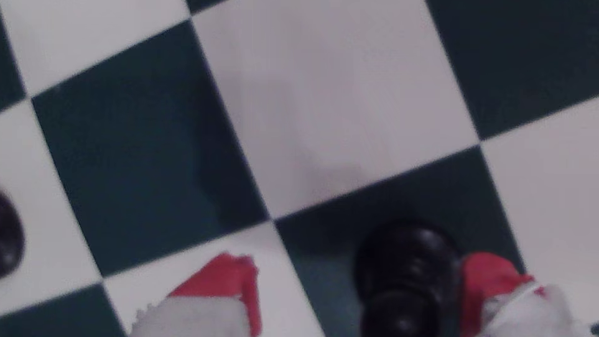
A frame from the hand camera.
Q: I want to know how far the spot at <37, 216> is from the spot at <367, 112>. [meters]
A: 0.068m
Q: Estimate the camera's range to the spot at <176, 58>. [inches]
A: 5.1in
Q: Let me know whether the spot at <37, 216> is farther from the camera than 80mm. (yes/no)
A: yes
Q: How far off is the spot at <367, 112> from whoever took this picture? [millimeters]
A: 125mm
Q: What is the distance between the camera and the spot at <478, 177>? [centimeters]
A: 12.3cm
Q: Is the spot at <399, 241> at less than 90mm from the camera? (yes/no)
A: no
